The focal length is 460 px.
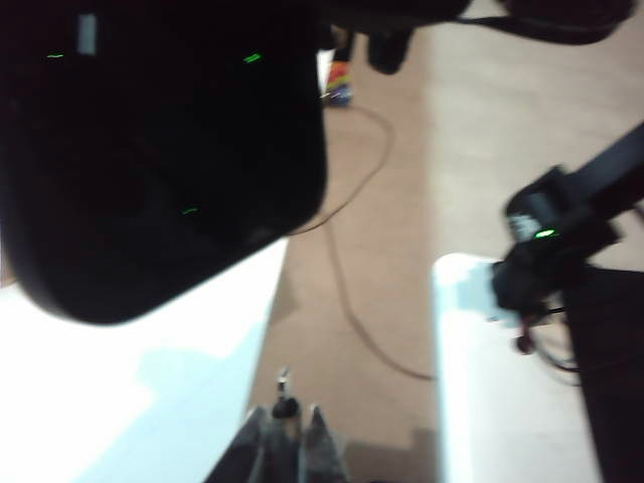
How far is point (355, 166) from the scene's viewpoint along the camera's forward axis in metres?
1.82

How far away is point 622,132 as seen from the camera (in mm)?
2358

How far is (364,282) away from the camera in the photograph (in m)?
1.45

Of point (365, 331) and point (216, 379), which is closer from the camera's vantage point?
point (216, 379)

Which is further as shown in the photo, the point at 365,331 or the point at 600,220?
the point at 365,331

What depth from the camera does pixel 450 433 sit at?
391mm

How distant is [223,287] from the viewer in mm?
441

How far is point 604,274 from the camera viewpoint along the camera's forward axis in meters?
0.53

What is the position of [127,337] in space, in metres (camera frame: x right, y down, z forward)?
(-0.174, 0.081, 0.393)

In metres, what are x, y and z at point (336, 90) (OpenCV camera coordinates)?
(0.028, -0.721, 2.159)

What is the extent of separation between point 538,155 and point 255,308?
6.539ft

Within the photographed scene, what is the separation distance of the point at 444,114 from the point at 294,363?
4.837ft

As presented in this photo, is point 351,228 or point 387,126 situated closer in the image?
point 351,228

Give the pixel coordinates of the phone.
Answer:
(152, 151)

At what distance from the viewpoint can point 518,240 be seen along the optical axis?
0.43 metres

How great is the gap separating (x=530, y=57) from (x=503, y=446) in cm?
286.2

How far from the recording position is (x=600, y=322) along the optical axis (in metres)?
0.49

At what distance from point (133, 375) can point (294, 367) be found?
88.7 centimetres
